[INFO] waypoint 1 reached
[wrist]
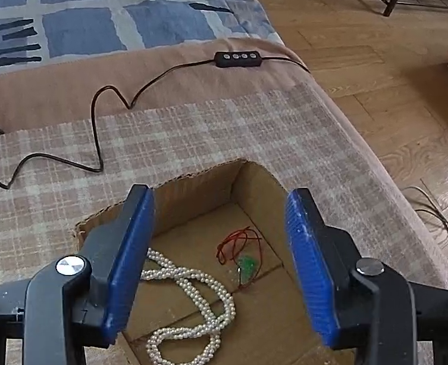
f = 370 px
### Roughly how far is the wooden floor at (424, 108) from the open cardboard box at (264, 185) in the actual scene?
approx. 1.077 m

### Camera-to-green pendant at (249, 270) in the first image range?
approx. 0.317 m

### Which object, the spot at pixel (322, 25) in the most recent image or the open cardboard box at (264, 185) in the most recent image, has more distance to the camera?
the spot at pixel (322, 25) in the most recent image

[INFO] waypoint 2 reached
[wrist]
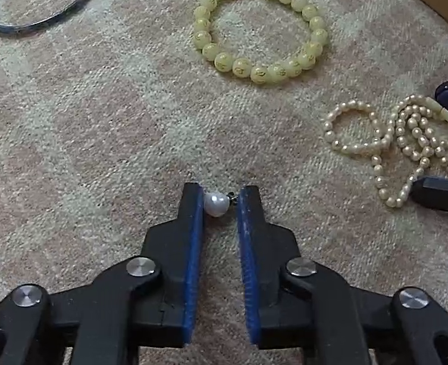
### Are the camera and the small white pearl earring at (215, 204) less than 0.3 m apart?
yep

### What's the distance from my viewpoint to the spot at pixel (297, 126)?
approx. 0.138 m

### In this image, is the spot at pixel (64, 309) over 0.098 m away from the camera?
nope

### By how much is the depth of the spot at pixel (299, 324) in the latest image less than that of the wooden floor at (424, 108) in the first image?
1.059 m

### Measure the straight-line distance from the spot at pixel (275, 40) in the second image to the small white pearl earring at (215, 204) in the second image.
approx. 0.078 m

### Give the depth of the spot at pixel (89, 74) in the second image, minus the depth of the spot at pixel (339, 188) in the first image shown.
-0.264 m

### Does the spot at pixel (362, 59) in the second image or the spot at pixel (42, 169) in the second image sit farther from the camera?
the spot at pixel (362, 59) in the second image

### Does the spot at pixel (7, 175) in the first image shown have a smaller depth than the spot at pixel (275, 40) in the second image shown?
nope

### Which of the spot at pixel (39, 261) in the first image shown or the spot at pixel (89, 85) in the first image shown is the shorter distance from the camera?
the spot at pixel (39, 261) in the first image shown

